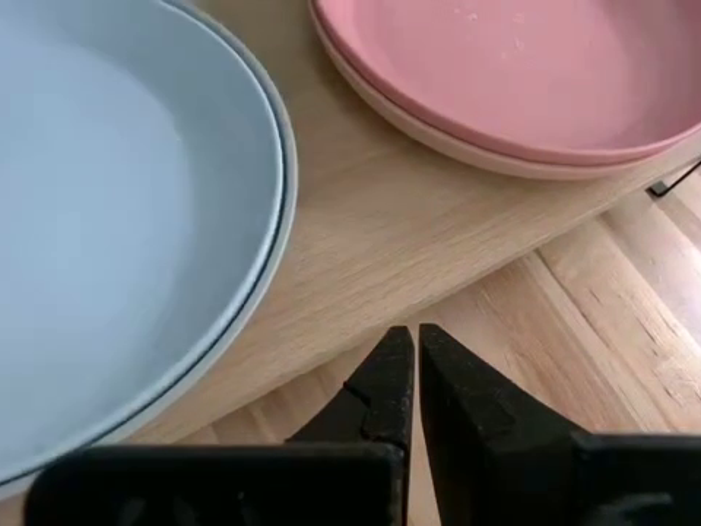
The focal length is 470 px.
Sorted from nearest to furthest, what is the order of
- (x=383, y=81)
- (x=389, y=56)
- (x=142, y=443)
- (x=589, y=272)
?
1. (x=142, y=443)
2. (x=383, y=81)
3. (x=389, y=56)
4. (x=589, y=272)

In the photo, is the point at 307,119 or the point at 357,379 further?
the point at 307,119

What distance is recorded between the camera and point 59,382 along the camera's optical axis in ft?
0.472

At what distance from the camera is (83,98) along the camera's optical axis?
0.188 m

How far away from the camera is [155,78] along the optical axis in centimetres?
18.9

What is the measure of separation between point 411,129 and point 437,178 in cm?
2.8

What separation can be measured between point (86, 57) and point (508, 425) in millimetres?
208

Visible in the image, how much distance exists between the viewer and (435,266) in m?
0.185

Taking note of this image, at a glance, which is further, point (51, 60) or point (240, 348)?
point (51, 60)

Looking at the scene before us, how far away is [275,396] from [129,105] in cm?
12.9

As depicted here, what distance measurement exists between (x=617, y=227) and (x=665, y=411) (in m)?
0.100

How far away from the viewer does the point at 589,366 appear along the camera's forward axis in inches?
8.69

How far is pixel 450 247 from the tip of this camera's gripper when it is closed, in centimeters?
8.8

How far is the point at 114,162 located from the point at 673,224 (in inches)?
11.29

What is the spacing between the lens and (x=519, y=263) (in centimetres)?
24.1

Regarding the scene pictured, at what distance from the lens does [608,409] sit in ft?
0.696

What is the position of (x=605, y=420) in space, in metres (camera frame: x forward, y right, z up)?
(0.210, 0.116, -0.071)

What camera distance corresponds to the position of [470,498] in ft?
0.215

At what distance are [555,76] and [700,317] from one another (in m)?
0.146

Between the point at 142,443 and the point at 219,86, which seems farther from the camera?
the point at 219,86

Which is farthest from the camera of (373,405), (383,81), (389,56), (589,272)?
(589,272)

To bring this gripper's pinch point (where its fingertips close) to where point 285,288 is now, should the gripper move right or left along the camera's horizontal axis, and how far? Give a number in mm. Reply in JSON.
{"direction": "left", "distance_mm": 38}

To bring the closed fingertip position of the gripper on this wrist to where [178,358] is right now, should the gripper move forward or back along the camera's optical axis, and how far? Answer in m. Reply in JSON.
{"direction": "forward", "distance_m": 0.023}

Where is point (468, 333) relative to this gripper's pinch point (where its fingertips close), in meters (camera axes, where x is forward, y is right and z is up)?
(0.113, 0.040, -0.014)

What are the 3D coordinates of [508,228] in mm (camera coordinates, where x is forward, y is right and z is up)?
(196, 66, 14)

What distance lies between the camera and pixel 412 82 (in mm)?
204

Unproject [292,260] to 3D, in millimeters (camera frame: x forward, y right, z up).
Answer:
(179, -21, 1)
